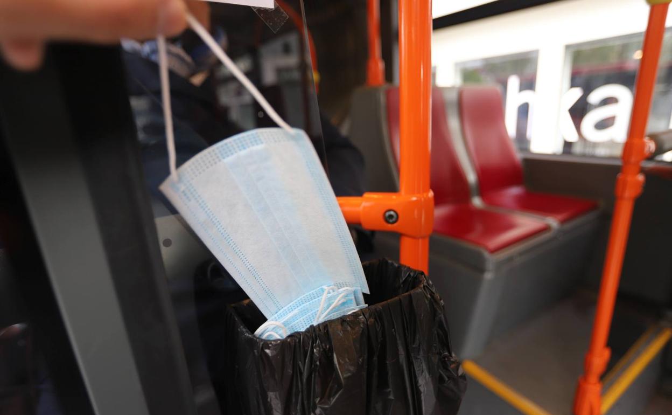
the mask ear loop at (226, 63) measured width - 3.7 in
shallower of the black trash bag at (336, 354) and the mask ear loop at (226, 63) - the mask ear loop
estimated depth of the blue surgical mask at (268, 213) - 12.8 in
